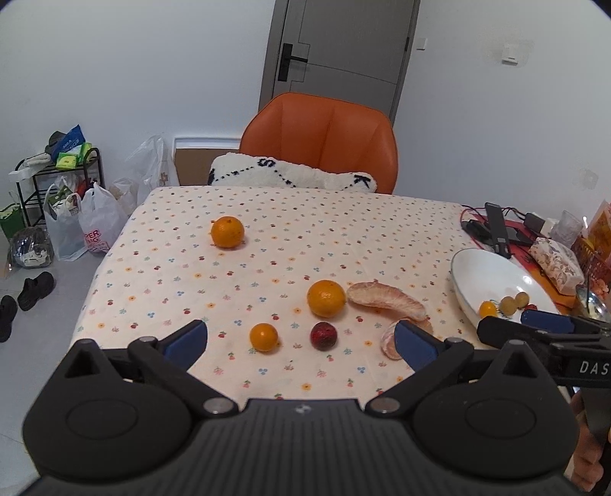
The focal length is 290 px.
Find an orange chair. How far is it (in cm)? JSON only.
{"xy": [325, 137], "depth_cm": 83.4}
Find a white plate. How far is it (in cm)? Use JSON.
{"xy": [474, 267], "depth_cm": 37.4}
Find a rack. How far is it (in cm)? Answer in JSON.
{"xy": [79, 168], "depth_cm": 119.5}
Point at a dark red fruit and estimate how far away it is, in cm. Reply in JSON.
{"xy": [324, 336], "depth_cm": 24.7}
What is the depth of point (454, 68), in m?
1.083
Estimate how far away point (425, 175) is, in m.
1.432
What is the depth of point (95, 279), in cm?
26.8
